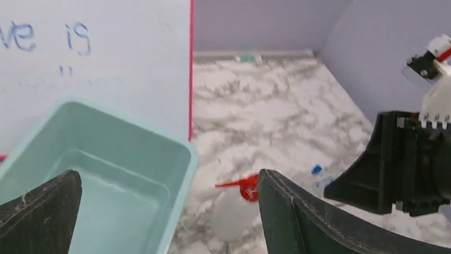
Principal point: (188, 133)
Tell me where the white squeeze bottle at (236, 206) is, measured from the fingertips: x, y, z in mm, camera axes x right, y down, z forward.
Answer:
[77, 87, 357]
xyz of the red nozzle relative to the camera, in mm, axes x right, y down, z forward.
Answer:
[83, 69, 483]
